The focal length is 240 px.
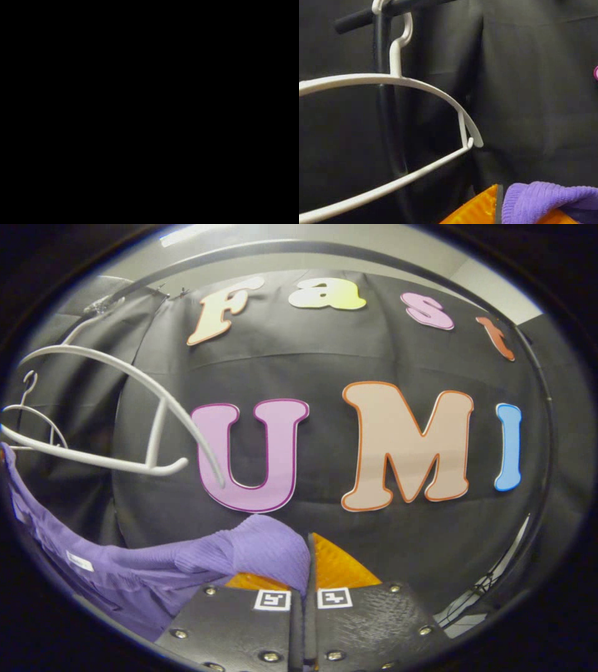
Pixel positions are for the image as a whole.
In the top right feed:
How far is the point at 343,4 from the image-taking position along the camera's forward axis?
0.983 feet

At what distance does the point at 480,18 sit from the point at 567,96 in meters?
0.301

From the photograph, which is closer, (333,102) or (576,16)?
(333,102)

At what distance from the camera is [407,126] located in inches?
15.89

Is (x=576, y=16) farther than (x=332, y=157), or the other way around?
(x=576, y=16)

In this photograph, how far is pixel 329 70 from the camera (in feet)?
0.937

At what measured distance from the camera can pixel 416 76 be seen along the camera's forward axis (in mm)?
422

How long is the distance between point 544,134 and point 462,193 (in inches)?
9.72

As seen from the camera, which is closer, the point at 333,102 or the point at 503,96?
the point at 333,102

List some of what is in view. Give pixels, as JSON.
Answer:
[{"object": "white hanger", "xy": [328, 139]}]

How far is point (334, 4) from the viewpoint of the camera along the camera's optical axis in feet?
0.944

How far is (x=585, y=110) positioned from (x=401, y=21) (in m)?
0.442

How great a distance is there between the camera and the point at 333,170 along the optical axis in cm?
28.5

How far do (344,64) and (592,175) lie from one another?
55.3 cm

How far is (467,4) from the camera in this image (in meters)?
0.522

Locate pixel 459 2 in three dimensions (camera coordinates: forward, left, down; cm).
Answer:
(50.8, -1.6, -28.8)

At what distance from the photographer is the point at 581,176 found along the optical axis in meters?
0.479

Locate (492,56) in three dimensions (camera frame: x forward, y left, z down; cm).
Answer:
(54.6, -10.3, -14.9)
